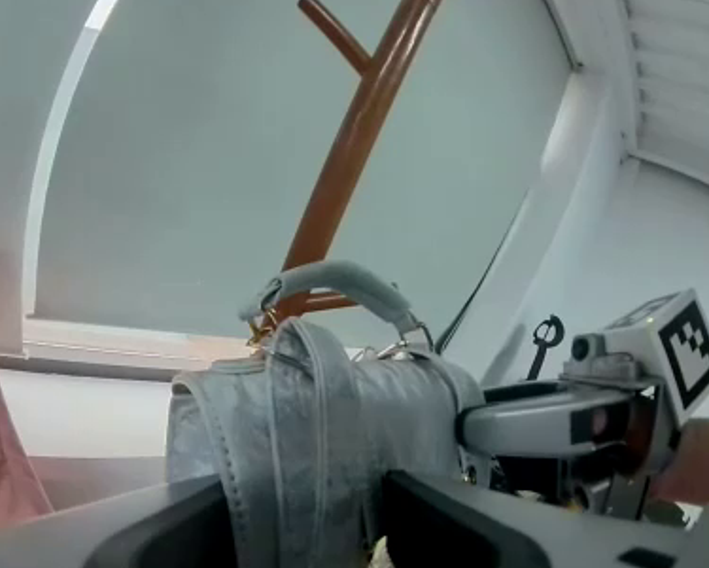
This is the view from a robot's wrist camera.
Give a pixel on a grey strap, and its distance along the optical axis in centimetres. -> (295, 498), 6 cm
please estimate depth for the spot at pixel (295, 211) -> 73 cm
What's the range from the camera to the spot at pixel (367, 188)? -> 86 cm
